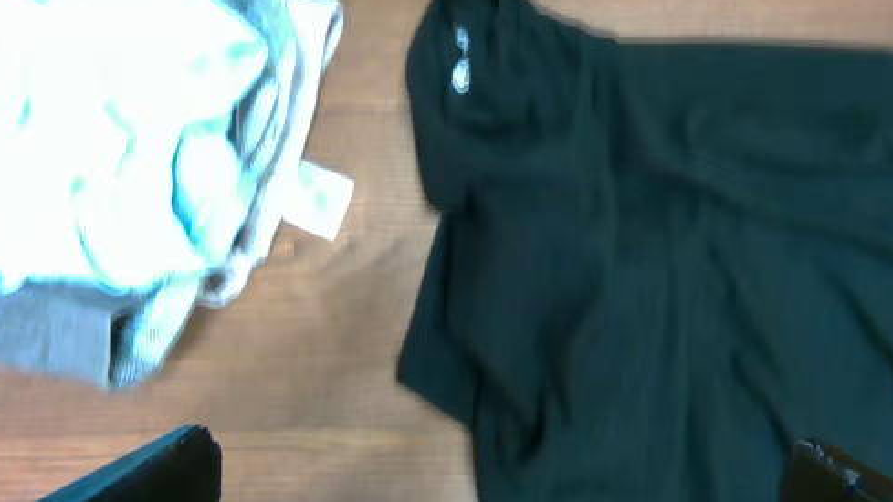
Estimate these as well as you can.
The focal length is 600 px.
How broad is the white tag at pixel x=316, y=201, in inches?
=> Maybe 1.5 inches.
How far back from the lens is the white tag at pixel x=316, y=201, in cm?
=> The camera is 38.4 centimeters from the white tag at pixel x=316, y=201.
